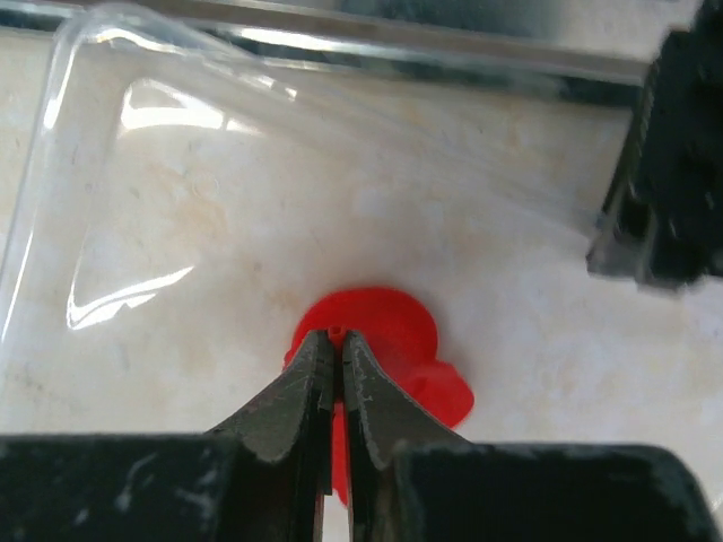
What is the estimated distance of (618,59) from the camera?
188 mm

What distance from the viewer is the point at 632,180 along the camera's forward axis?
0.381 ft

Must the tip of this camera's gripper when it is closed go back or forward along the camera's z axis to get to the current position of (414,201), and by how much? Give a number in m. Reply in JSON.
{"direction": "forward", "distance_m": 0.052}

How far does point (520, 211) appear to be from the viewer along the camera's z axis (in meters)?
0.205

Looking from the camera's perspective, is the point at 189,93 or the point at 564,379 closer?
the point at 189,93

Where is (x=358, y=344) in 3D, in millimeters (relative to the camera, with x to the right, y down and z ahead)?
(-1, 20, 131)

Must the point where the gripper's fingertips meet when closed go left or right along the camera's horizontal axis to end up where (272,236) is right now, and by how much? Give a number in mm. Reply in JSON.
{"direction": "left", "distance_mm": 29}

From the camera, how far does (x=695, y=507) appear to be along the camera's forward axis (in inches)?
1.25

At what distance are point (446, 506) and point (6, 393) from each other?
0.250 metres

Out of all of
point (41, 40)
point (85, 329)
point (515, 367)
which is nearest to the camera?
point (41, 40)

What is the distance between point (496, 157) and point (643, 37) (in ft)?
0.226

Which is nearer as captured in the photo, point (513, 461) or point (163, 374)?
point (513, 461)

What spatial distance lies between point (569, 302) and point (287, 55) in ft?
0.518

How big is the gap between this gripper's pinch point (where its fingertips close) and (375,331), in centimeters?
5.8

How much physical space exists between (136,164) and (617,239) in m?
0.168

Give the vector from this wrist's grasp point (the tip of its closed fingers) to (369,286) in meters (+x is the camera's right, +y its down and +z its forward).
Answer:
(0.011, -0.015, 0.062)

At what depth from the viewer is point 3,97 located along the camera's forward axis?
17.6 centimetres

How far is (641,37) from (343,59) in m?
0.113

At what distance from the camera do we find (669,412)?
244 mm

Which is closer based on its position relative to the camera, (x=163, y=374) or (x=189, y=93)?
(x=189, y=93)

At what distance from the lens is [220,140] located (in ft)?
0.613

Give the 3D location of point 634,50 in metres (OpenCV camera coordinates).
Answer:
(0.104, -0.084, 0.187)

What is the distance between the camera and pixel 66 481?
0.103ft

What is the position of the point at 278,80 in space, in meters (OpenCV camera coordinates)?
(-0.031, -0.071, 0.181)

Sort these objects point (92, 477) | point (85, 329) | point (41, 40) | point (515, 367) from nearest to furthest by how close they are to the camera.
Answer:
point (92, 477) → point (41, 40) → point (85, 329) → point (515, 367)

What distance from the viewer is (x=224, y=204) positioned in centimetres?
19.5
